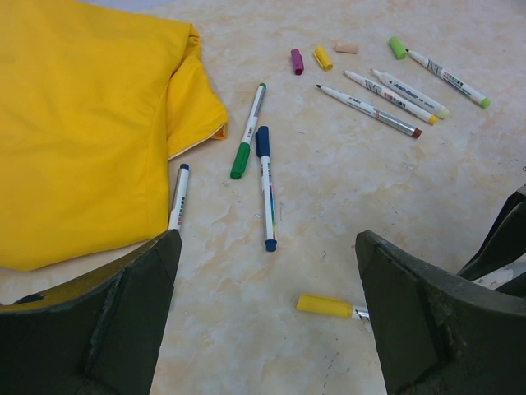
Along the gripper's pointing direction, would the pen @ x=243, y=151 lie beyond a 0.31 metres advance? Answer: No.
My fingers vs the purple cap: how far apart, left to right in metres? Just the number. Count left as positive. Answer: -0.03
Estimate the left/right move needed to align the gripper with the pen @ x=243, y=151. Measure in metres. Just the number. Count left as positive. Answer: 0.03
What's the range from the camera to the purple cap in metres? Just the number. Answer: 0.42
